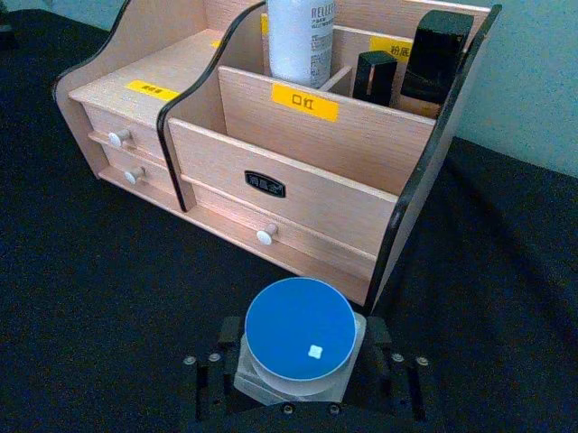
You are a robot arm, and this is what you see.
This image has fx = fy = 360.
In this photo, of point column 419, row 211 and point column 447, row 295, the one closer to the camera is point column 447, row 295.
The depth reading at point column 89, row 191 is 32.6 cm.
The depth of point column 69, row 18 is 68.2 cm.
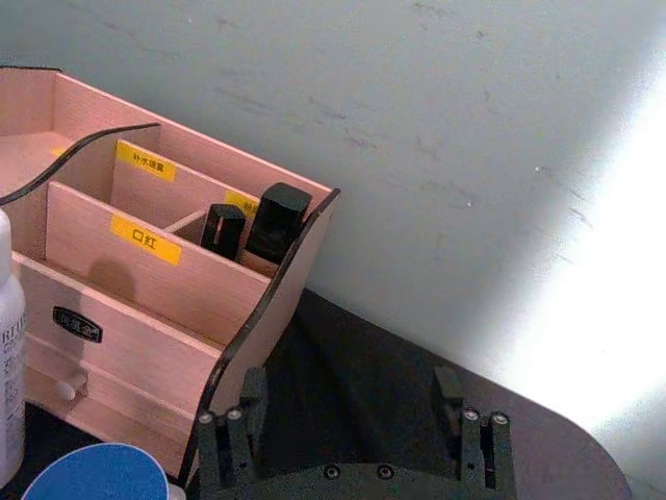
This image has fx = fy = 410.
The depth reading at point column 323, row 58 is 36.8 cm.
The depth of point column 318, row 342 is 37.0 cm.
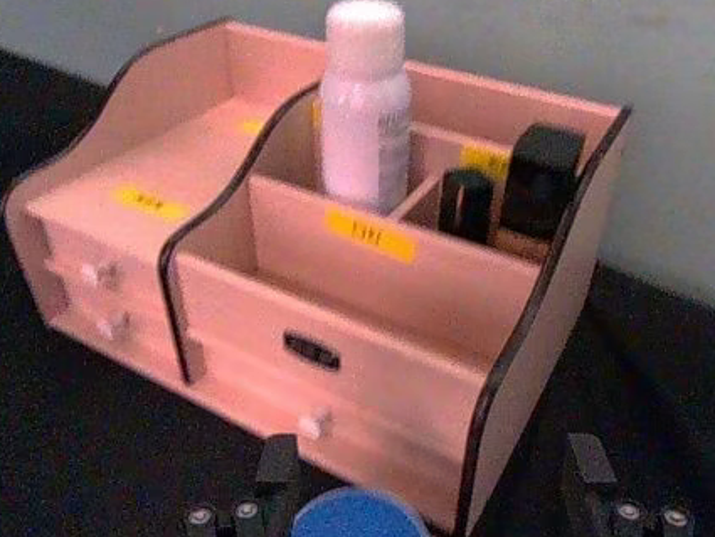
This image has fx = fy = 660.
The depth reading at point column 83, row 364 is 39.0 cm.
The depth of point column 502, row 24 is 42.3 cm.
